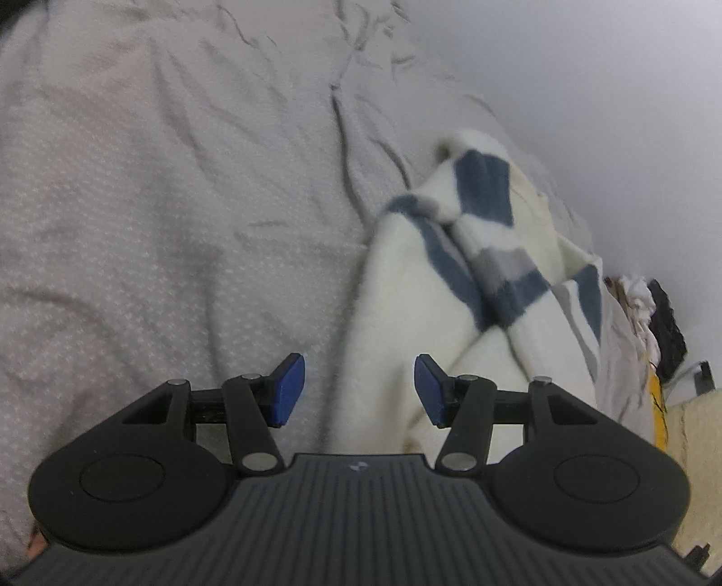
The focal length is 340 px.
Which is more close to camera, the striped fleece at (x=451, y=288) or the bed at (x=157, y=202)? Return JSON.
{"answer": "bed"}

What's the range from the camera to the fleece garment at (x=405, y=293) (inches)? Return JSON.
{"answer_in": 8.7}

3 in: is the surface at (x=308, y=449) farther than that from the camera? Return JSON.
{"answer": true}

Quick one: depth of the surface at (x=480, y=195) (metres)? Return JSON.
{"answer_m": 0.333}

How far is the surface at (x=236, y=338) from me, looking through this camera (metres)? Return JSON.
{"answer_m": 0.163}

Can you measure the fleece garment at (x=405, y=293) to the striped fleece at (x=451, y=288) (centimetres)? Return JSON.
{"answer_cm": 6.5}

